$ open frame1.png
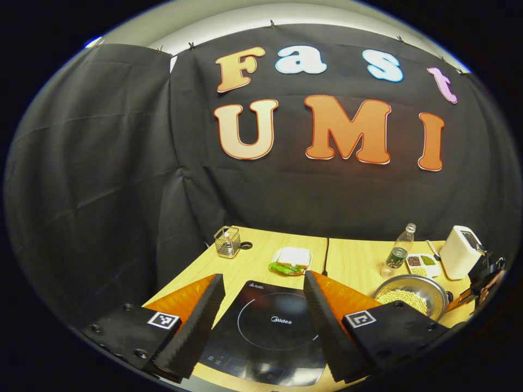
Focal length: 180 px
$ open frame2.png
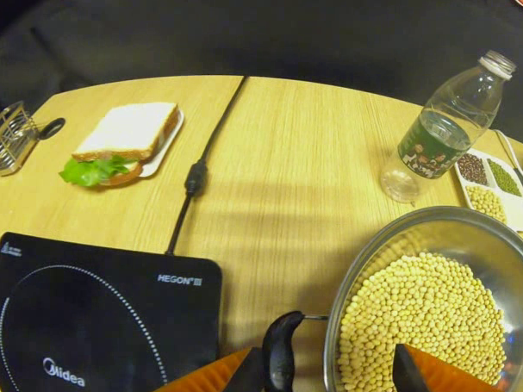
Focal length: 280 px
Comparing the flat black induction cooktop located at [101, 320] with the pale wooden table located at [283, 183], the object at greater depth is the pale wooden table.
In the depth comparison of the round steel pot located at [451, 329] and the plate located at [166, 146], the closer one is the round steel pot.
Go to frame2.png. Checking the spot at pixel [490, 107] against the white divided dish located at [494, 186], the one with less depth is the spot at pixel [490, 107].
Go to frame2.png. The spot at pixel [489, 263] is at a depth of 21.4 centimeters.
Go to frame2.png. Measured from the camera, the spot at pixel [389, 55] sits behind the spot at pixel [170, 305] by 22.1 centimeters.
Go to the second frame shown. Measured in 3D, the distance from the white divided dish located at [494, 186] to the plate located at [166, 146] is 48.0 centimeters.
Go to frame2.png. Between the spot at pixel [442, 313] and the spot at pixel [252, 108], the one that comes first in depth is the spot at pixel [442, 313].
